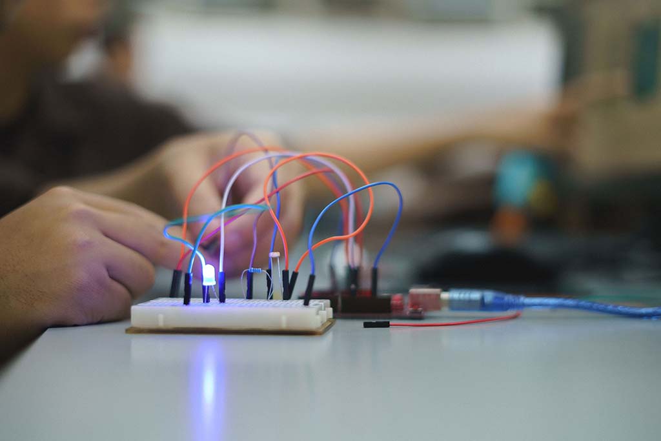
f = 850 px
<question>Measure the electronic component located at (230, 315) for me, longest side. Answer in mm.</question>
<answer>83mm</answer>
